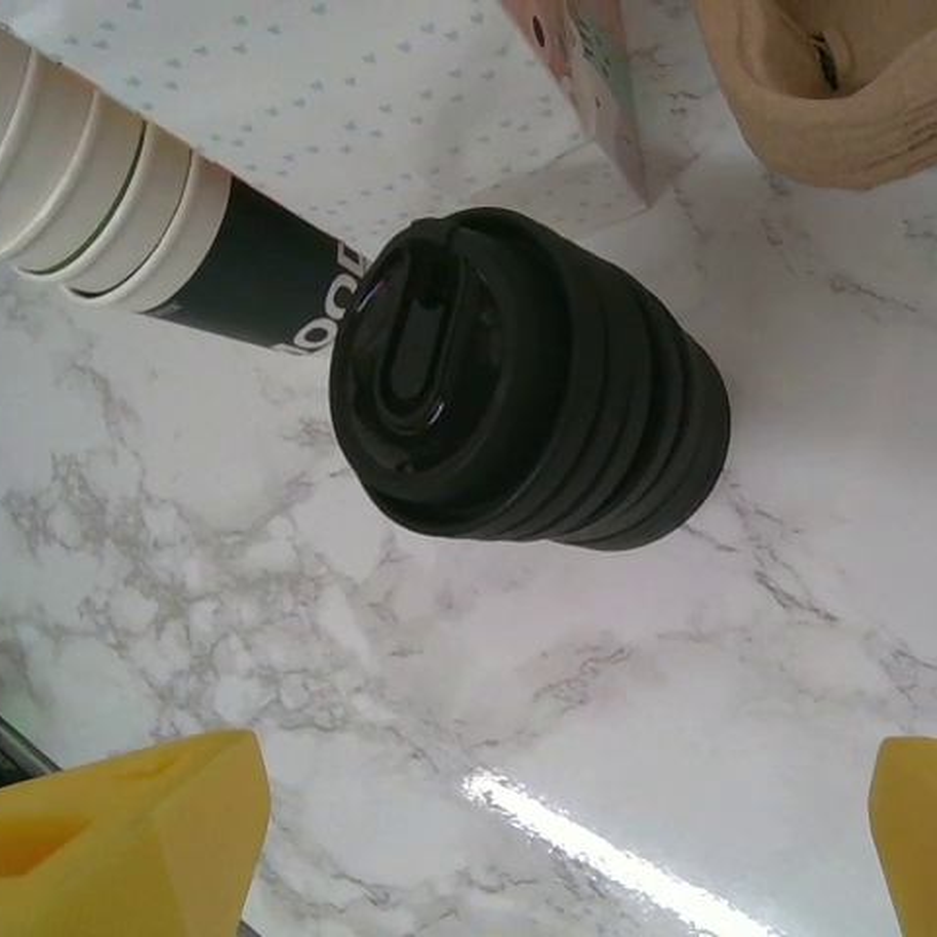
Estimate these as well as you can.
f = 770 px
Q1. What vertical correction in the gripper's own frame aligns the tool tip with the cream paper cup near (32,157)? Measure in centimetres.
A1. Move the gripper 6.3 cm up.

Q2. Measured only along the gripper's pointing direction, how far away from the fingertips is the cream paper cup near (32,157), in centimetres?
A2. About 17.6 cm along the axis.

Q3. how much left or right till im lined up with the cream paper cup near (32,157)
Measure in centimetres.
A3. Estimate: 16.2 cm to the left.

